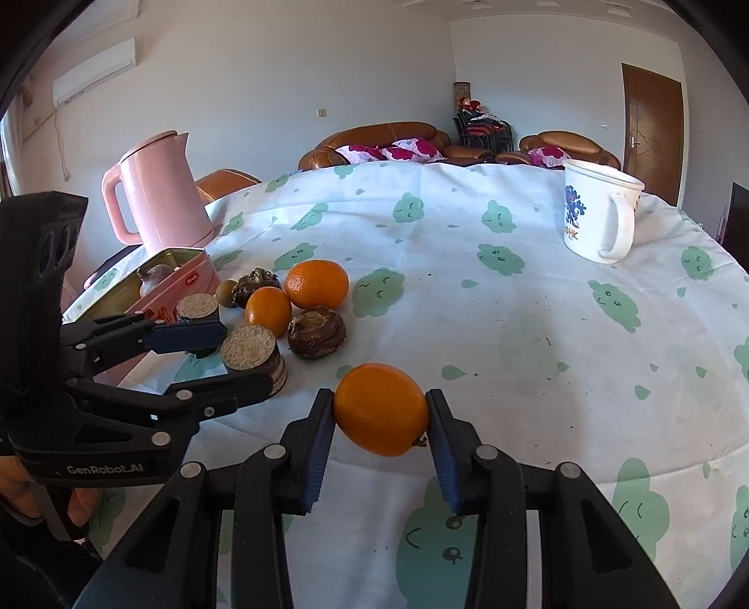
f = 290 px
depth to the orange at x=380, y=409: 10.0 centimetres
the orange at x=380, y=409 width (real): 3.6 centimetres
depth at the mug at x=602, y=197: 19.1 centimetres
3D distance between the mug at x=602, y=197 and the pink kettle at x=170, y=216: 58.8 centimetres
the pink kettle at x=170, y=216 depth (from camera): 36.4 centimetres
